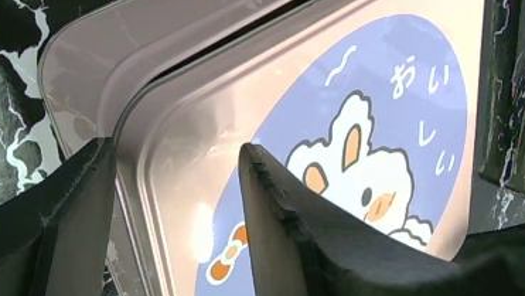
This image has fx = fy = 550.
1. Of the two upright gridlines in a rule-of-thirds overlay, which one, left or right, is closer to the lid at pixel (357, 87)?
right
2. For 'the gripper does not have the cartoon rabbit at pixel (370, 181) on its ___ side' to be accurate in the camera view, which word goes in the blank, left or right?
left
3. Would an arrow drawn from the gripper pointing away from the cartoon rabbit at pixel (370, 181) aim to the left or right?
left
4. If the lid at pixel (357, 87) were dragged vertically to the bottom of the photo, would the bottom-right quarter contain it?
yes
